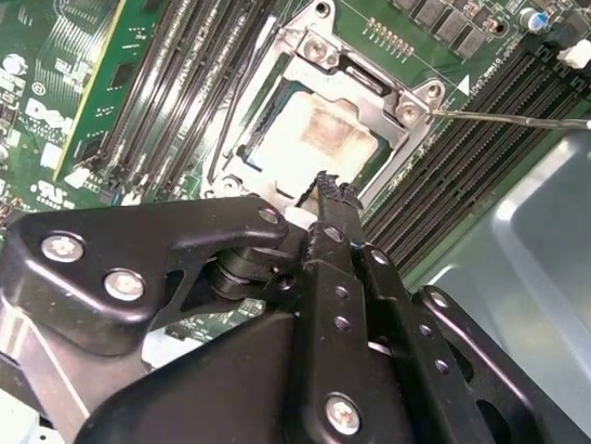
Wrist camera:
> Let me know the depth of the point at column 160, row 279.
7.4 centimetres
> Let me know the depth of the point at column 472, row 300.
19.4 centimetres
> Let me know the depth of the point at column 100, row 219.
7.9 centimetres
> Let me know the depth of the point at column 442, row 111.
18.0 centimetres
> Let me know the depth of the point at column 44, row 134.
18.8 centimetres
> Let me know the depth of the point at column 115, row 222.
8.1 centimetres
